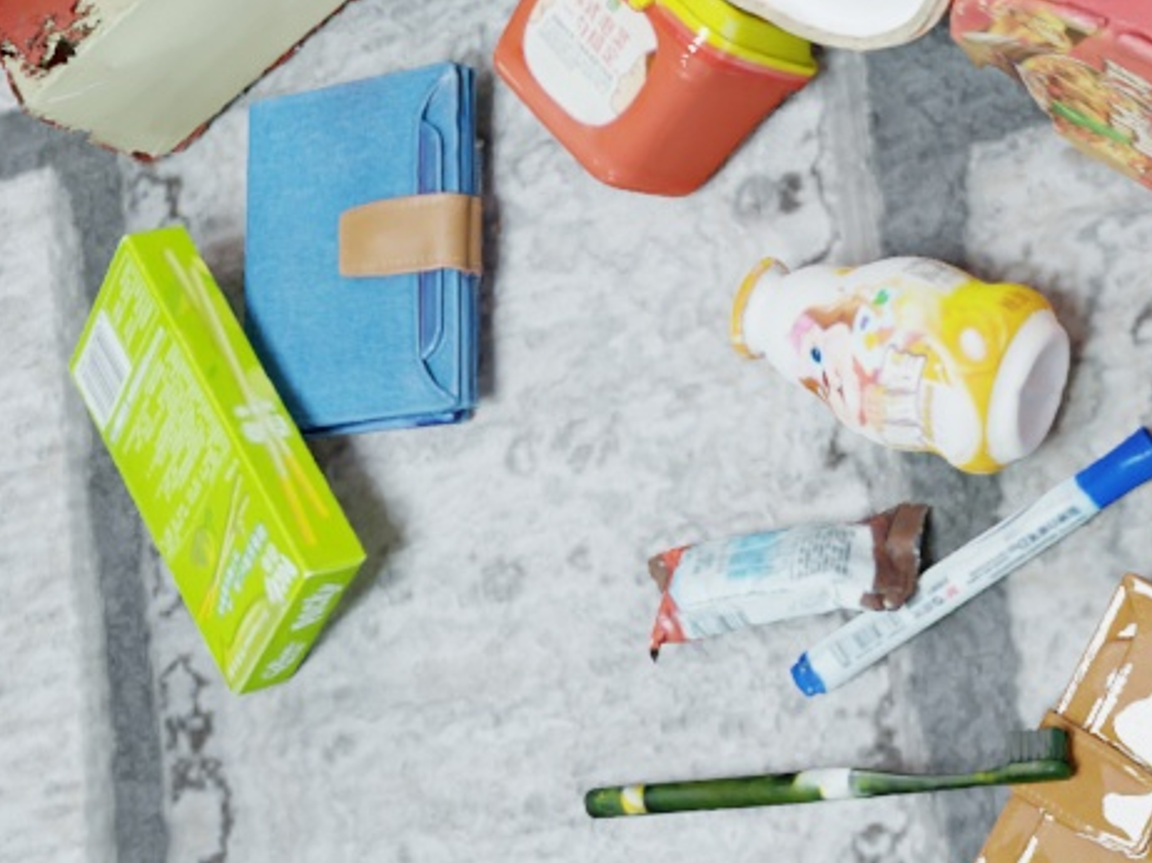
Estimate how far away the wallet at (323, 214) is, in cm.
85.1
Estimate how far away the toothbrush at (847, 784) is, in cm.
74.7
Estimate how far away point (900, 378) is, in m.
0.720
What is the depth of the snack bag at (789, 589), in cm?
77.0
